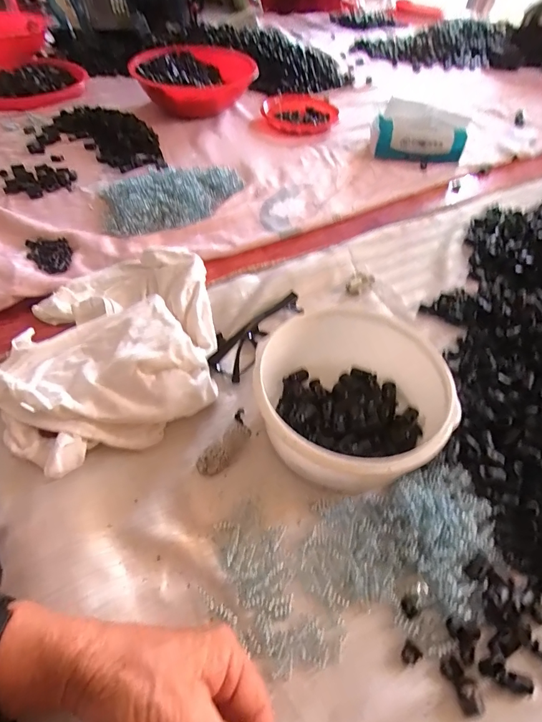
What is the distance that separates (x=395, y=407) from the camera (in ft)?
1.277

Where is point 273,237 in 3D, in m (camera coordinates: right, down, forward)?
(0.003, -0.178, 0.580)

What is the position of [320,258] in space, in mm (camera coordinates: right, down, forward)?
(65, -134, 534)

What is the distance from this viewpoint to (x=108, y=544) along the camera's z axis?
0.319 m

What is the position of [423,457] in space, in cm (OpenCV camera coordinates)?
(10.9, 6.9, 29.8)

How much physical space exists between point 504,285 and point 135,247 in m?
0.482

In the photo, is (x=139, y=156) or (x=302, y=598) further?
(x=139, y=156)

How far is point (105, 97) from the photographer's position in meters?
1.177

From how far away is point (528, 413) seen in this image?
369 mm

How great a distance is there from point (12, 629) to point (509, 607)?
1.051 feet

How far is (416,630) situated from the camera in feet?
0.961

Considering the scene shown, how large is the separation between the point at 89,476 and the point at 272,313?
240mm

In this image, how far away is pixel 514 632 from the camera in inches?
11.47

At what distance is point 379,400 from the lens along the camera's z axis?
399 millimetres

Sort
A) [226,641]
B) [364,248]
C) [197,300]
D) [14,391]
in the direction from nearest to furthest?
1. [226,641]
2. [14,391]
3. [197,300]
4. [364,248]

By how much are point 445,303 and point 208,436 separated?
318 mm

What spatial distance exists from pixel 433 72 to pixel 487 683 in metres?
1.312

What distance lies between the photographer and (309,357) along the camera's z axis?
0.411m

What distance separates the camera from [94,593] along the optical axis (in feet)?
0.969

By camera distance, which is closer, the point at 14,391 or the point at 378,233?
the point at 14,391

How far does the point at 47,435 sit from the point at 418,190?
25.43 inches

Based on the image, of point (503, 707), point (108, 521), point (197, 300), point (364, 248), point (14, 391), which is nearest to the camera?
point (503, 707)

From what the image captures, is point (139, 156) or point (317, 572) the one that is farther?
point (139, 156)
